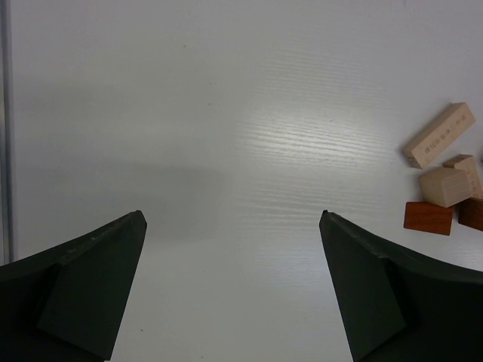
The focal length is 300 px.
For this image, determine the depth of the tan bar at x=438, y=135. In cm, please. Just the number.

29.3

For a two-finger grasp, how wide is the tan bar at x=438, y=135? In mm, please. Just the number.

30

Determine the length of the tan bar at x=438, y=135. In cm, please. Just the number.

7.9

